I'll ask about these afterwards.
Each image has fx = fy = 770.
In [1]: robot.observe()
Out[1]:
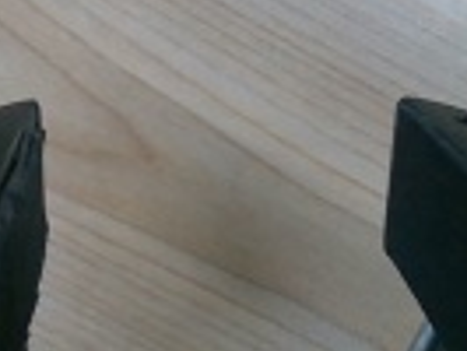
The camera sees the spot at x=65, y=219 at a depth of 5.5 inches.
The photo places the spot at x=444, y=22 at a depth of 5.8 inches.
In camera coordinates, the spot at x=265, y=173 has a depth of 5.7 inches.
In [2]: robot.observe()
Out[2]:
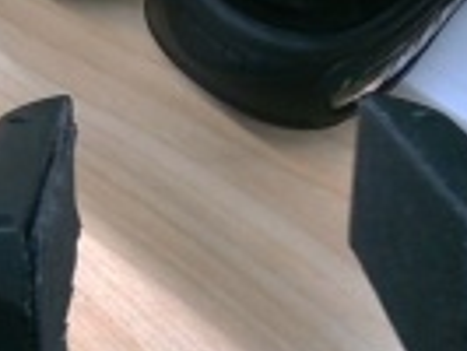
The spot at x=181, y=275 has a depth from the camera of 8.3 inches.
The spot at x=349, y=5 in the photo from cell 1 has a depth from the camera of 5.7 inches.
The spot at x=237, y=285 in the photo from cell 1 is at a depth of 5.7 inches.
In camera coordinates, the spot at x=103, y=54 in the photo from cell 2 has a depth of 9.2 inches.
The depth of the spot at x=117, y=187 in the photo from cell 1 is 5.6 inches.
